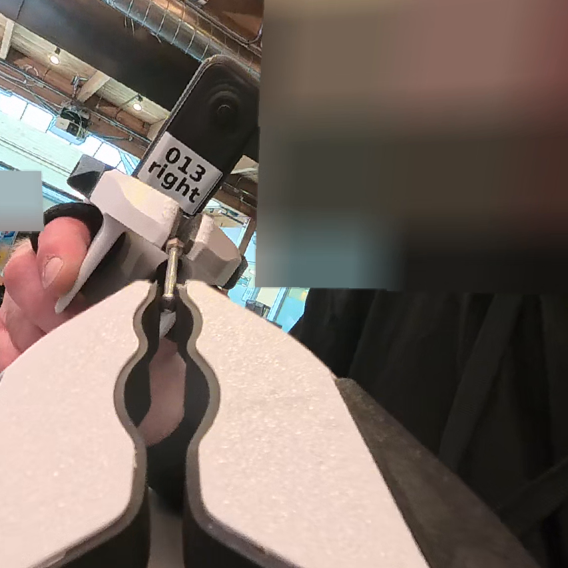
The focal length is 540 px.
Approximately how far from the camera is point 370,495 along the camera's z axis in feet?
0.25

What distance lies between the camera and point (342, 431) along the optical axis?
8.6 centimetres

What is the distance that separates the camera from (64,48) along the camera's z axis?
13.555 feet

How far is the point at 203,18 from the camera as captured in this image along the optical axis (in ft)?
14.01

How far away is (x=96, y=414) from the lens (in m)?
0.08

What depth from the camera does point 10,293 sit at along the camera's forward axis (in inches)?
8.23

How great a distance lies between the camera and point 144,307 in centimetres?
11.1

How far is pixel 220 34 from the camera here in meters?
4.34
